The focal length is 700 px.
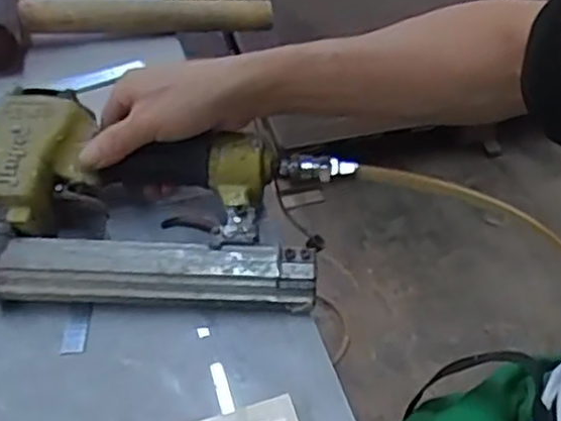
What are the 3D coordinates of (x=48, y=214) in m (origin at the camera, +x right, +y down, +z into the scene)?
(-0.152, 0.003, 0.482)

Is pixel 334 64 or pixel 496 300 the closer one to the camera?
pixel 334 64

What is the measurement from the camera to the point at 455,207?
137.4cm

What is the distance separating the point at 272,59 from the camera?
465 mm

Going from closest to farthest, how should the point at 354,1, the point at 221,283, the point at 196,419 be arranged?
the point at 196,419, the point at 221,283, the point at 354,1

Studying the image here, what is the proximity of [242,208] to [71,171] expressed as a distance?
0.120m

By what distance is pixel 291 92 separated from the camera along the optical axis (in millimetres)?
469

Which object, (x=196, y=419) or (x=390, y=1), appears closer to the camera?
(x=196, y=419)

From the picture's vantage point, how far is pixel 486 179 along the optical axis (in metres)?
1.399

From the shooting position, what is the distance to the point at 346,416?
0.406 m

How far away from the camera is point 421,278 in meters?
1.369

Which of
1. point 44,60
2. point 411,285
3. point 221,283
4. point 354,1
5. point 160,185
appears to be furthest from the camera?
point 411,285

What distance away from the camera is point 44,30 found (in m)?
0.675

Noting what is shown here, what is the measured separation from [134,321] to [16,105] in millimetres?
178

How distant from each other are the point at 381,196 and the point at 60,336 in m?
0.983

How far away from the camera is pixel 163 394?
42.6 centimetres

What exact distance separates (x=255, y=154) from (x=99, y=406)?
189 mm

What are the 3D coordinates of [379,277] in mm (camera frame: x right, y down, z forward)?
(195, 130, 1363)

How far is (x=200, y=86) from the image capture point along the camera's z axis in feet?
1.530

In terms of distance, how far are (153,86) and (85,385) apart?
19.4cm

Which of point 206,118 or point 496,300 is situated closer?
point 206,118

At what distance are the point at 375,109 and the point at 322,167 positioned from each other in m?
0.065

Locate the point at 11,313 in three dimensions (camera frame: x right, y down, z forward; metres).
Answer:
(-0.168, 0.065, 0.462)
